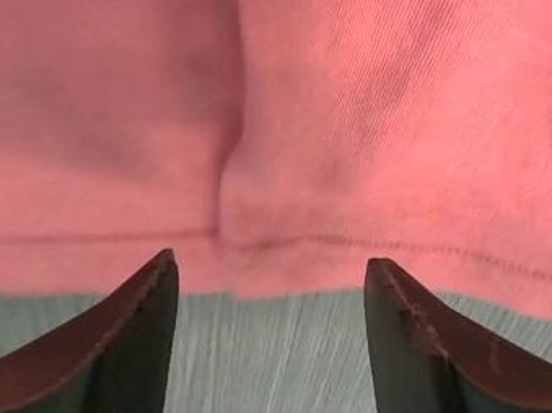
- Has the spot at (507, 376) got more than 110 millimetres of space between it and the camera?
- no
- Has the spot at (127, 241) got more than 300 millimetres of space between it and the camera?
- no
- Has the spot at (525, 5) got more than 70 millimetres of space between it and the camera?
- yes
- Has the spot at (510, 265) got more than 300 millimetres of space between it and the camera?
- no
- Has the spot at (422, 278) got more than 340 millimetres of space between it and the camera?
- no
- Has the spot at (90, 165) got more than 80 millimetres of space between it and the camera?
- yes
